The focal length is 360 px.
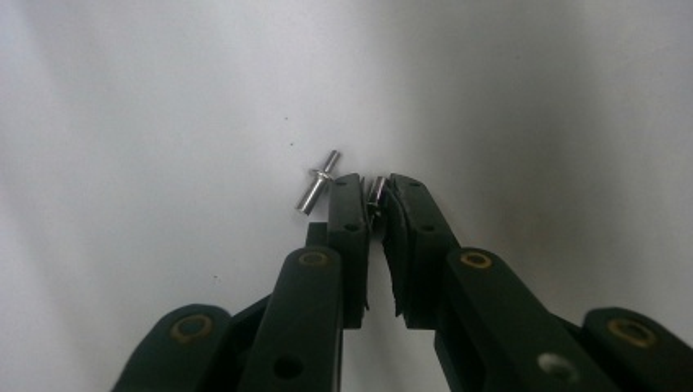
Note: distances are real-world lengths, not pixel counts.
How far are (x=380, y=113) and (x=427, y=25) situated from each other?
28mm

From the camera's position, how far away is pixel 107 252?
11.1 centimetres

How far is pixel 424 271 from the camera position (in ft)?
0.22

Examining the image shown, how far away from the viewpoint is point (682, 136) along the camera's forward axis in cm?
10.6

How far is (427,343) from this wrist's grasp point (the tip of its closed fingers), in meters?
0.04

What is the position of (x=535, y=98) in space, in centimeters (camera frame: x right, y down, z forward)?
(5.7, -2.9, 10.5)

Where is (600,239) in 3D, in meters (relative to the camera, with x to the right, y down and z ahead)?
(0.081, 0.013, 0.111)

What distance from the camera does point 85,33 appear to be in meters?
0.10

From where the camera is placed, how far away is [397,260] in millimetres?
79

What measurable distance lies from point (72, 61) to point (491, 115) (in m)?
0.12

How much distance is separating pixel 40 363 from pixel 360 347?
0.11 m

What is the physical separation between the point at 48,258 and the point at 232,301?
0.06m

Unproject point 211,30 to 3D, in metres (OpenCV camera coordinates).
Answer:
(-0.039, -0.048, 0.102)

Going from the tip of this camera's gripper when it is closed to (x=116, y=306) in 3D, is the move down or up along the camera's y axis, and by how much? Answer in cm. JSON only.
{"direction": "down", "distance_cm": 2.7}

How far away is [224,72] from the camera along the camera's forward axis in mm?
104

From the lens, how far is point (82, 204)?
0.11 meters

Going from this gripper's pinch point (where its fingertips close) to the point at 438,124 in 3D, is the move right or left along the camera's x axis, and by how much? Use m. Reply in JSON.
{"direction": "right", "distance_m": 0.019}

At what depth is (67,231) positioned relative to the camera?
0.11 m

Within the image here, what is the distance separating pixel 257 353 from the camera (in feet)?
0.15

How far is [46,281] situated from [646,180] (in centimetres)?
19.1

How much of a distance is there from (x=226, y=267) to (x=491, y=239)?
0.275 feet

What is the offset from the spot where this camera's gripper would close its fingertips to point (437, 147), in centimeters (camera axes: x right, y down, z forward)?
(1.9, -2.3, -0.5)
